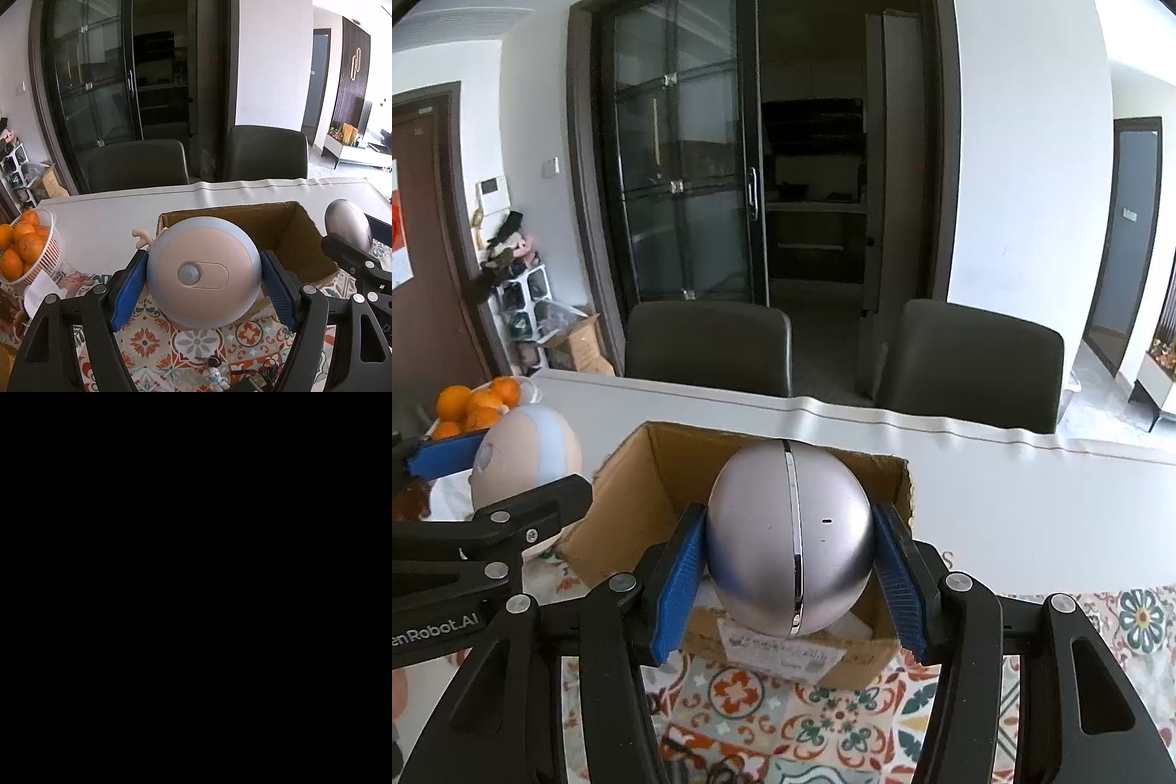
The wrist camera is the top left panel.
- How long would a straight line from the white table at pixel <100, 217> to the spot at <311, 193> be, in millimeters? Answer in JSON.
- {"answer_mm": 681}
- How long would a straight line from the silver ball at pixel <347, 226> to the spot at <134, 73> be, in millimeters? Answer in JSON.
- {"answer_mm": 1444}
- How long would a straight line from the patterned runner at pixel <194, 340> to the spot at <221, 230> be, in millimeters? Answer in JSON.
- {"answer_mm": 273}
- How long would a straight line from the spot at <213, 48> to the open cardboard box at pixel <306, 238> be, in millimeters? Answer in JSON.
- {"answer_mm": 1462}
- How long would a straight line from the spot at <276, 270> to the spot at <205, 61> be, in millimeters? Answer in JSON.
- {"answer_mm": 1532}
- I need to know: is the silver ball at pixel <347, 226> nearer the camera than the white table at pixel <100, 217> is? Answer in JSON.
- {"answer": true}
